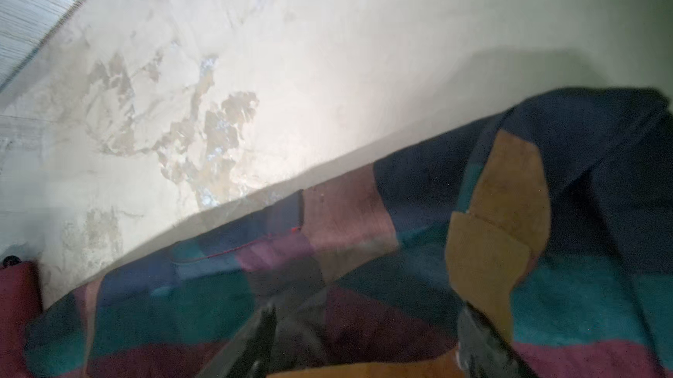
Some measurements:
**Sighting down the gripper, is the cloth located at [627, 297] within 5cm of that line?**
No.

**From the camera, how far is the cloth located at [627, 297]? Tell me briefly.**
Roughly 9.2cm.

